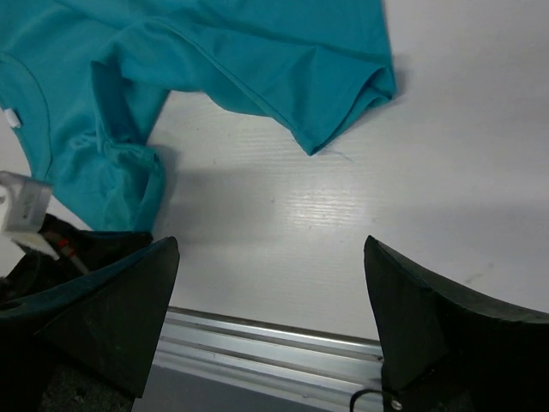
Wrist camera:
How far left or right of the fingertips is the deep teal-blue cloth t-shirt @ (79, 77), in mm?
Left: 233 mm.
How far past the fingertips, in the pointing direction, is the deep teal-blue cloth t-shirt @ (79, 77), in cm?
Approx. 27.9 cm.
